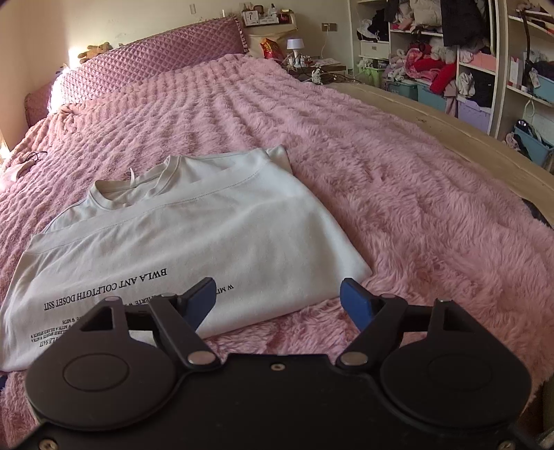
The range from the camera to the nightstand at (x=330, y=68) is 130 centimetres.
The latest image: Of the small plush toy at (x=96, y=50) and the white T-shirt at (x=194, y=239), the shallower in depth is the white T-shirt.
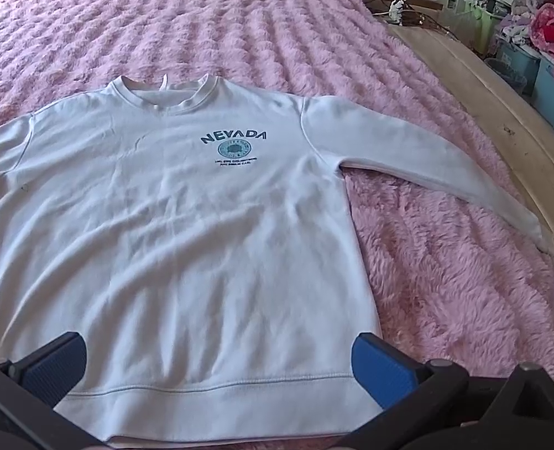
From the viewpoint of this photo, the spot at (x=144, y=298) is 37 centimetres away.
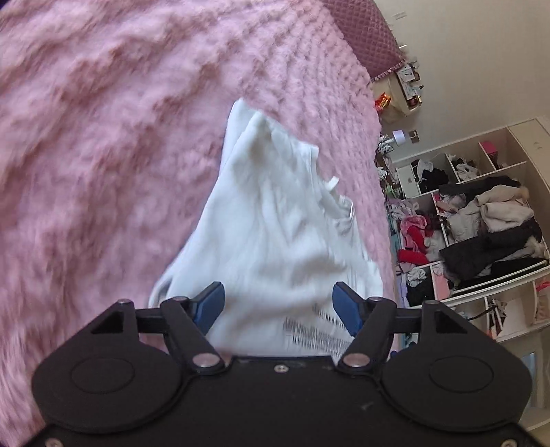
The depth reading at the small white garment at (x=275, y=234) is 27 centimetres.
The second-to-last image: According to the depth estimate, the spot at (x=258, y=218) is 46 centimetres from the camera.
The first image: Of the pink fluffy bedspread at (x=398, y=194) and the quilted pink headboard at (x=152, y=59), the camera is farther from the quilted pink headboard.
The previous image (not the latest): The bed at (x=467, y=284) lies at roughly 40 centimetres from the camera.
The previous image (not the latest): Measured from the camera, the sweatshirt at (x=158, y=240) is 42 centimetres away.
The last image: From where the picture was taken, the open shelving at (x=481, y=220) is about 167 centimetres away.
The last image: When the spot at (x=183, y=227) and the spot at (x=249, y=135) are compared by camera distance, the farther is the spot at (x=249, y=135).
